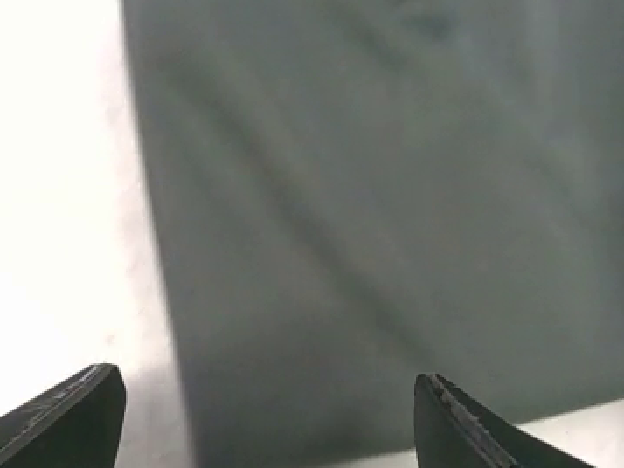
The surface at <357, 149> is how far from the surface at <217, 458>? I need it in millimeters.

108 millimeters

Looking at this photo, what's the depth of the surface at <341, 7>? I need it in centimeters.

24.2 centimeters

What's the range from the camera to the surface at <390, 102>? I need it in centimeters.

23.9 centimeters

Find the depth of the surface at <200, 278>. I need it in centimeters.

20.1 centimeters

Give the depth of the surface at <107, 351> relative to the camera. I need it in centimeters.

18.7 centimeters

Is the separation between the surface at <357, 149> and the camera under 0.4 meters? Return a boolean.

true

